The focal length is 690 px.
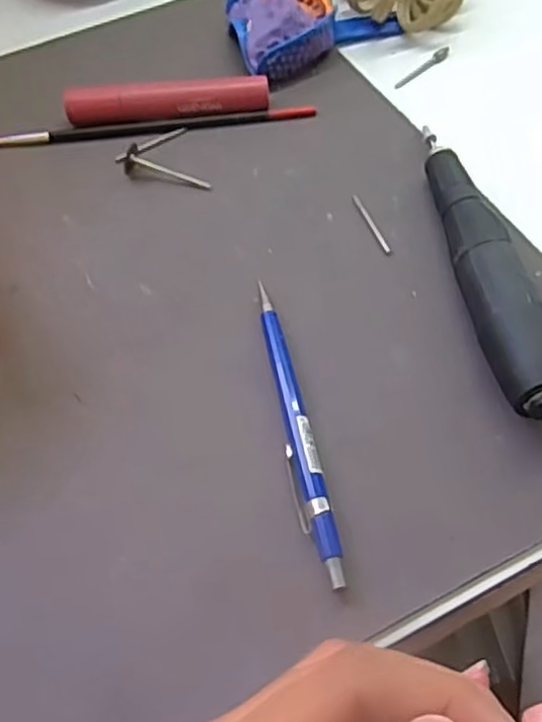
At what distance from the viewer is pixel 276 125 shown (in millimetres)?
381

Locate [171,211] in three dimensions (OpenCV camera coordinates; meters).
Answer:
(-0.048, -0.072, 0.346)

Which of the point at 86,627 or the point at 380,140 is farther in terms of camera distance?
the point at 380,140

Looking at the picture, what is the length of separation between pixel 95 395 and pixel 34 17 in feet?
0.960

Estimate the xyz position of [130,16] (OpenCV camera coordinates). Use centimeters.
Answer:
(-8.8, -21.4, 45.7)

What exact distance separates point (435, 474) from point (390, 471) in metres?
0.017

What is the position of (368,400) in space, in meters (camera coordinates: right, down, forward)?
(0.040, 0.017, 0.283)

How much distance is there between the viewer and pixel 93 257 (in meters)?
0.330

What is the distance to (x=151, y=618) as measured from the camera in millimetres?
231

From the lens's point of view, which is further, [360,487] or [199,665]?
[360,487]

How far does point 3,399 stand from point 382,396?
6.16 inches

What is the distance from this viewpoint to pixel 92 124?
379 millimetres

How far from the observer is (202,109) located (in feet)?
1.238

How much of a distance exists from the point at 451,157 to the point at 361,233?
0.057m

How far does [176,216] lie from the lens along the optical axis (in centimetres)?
34.4

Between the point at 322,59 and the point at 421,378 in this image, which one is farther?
the point at 322,59

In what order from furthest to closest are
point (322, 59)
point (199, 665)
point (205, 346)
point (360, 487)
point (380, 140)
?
point (322, 59) → point (380, 140) → point (205, 346) → point (360, 487) → point (199, 665)

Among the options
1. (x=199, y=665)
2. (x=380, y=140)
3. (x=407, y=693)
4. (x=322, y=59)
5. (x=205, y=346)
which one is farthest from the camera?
(x=322, y=59)

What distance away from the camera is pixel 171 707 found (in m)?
0.216

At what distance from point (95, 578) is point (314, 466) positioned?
0.088m

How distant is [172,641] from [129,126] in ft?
0.895

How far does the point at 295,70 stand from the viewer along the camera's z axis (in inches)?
15.71

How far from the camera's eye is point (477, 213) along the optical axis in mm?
305
